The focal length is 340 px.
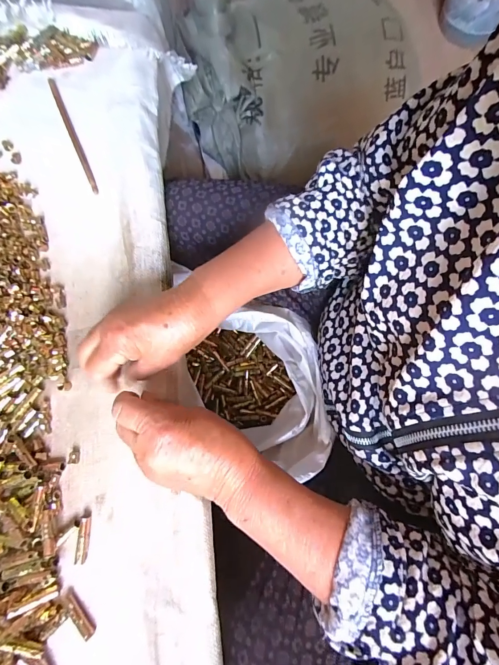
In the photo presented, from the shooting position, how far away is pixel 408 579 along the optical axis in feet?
0.757

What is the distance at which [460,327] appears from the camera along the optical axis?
0.193 m

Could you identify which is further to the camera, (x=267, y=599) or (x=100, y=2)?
(x=100, y=2)

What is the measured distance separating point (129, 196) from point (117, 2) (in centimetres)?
28.7

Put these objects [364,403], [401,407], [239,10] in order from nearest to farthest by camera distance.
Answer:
[401,407] → [364,403] → [239,10]

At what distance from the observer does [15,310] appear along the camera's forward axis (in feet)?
1.175

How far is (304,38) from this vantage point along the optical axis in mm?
667

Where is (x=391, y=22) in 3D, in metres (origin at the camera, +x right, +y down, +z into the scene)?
(0.291, -0.635, 0.687)

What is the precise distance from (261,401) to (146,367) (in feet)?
0.902

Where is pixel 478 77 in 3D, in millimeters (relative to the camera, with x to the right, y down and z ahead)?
(137, -153, 201)

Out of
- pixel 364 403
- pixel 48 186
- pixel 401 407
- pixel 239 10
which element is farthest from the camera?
pixel 239 10

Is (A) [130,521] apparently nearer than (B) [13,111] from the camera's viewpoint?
Yes

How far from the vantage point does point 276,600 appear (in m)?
0.320

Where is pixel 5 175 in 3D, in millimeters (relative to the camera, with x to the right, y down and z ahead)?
(-297, -192, 408)

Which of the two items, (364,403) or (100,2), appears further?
(100,2)

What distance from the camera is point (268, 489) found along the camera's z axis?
25.8 centimetres

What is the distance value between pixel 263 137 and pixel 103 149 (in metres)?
0.370

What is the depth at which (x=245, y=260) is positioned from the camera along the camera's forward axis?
0.292m

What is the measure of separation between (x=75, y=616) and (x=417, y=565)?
29.5 cm

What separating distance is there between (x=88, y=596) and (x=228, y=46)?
828 millimetres

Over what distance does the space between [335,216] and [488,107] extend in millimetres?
137

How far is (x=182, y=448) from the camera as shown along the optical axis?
0.829 ft

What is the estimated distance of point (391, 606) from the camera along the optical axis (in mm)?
224
